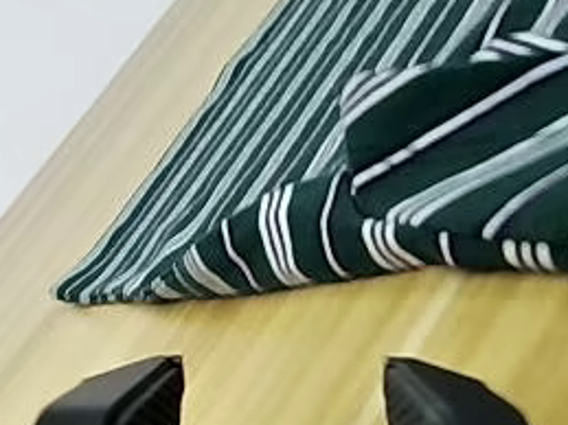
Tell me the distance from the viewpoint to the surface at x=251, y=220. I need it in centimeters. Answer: Approximately 21.6 centimeters.
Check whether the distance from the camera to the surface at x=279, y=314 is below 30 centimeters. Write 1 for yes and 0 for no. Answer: 1
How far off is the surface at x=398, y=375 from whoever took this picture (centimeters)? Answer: Approximately 9.4 centimeters.
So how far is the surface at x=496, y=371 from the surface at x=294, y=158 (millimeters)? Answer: I get 149 millimeters.
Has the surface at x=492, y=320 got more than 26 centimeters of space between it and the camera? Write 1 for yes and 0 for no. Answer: 0
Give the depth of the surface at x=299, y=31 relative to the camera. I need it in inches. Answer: 15.4 inches from the camera.
